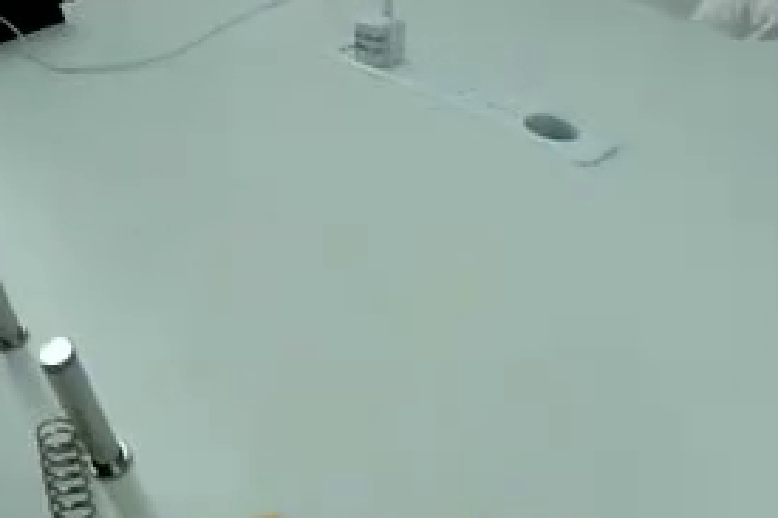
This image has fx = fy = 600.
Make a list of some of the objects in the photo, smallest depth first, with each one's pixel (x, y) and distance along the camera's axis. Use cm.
- metal pin: [63, 369]; 15.0 cm
- white power strip: [558, 134]; 41.0 cm

